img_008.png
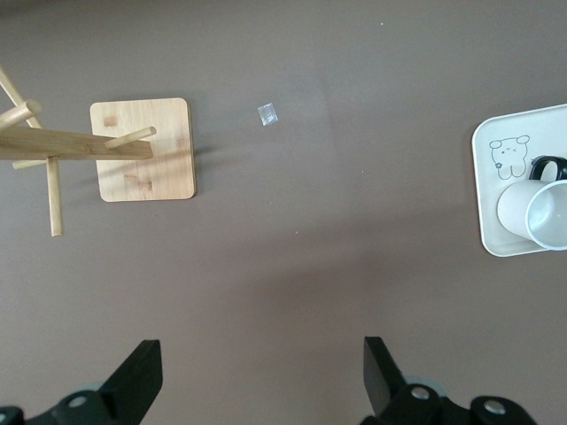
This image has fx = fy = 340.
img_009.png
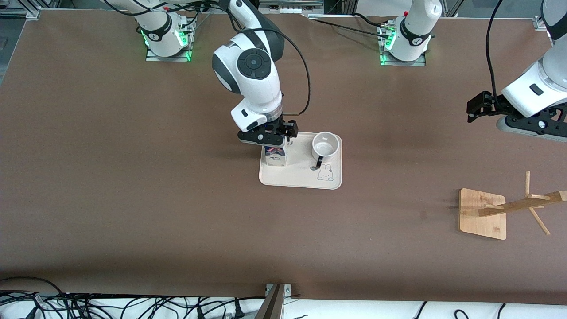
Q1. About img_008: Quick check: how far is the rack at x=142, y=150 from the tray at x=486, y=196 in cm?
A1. roughly 54.0 centimetres

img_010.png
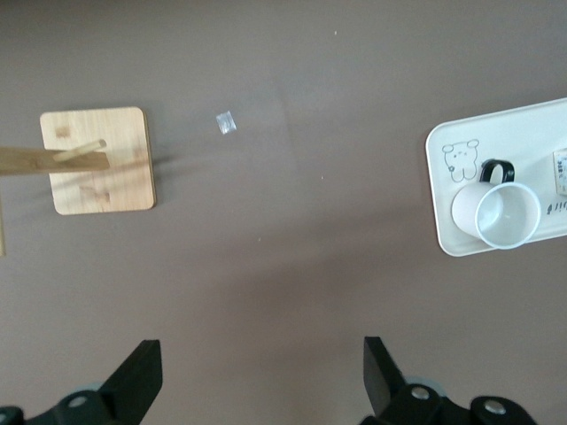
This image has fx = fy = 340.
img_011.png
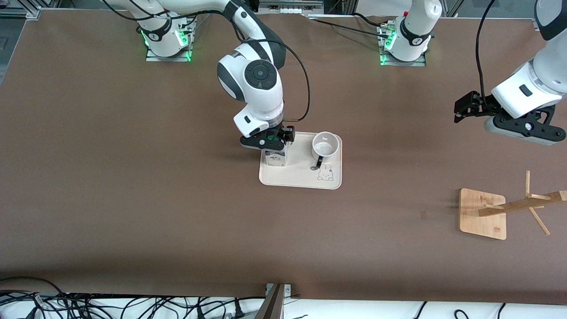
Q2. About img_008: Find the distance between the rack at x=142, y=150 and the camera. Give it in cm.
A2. That's 52.6 centimetres.

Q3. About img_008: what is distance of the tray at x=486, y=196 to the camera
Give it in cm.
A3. It's roughly 53.6 centimetres from the lens.

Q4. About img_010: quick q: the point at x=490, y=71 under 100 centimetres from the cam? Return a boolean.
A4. True

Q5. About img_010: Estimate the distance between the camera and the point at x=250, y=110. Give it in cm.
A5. Around 53.5 centimetres.

